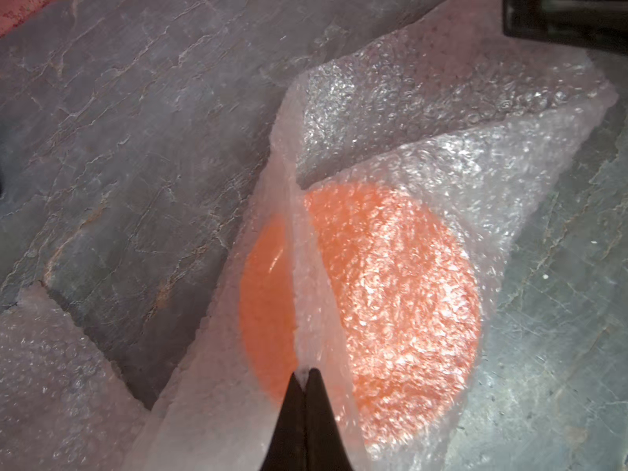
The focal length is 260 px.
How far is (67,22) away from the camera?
277 millimetres

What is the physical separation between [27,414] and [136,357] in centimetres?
9.7

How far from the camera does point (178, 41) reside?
0.253 metres

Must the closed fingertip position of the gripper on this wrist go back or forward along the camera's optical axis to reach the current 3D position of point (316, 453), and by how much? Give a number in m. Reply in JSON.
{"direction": "back", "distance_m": 0.034}

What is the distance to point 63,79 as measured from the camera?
26.2cm

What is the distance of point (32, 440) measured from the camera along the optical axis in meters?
0.193

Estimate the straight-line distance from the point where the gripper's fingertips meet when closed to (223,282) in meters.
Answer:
0.128

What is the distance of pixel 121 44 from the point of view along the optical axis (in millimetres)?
261

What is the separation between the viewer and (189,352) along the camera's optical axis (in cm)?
19.7

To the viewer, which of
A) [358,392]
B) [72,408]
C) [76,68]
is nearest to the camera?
[358,392]

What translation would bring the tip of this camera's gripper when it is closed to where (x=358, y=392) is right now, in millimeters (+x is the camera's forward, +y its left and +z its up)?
(58, -28, -35)

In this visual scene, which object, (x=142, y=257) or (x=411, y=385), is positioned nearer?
(x=411, y=385)

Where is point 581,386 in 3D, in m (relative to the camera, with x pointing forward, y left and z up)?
(0.166, -0.163, -0.086)

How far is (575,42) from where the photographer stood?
98 millimetres

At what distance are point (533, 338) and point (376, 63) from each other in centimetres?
21.0

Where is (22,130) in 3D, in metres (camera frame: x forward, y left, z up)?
(0.256, 0.296, 0.100)

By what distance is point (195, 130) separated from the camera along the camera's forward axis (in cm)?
23.2

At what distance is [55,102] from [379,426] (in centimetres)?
39.1

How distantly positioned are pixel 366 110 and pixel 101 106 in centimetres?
25.4

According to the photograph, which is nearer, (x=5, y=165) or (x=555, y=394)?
(x=555, y=394)

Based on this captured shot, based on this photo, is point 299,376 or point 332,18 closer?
point 299,376

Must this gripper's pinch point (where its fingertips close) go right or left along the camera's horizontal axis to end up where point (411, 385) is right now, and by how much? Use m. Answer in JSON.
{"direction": "right", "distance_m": 0.059}

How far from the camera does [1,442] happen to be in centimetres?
19.7

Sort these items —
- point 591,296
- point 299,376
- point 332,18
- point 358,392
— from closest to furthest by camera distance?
point 299,376, point 358,392, point 591,296, point 332,18

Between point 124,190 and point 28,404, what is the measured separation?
0.174m

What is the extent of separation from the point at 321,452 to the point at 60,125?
0.349m

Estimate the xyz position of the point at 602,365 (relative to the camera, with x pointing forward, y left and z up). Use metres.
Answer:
(0.167, -0.176, -0.074)
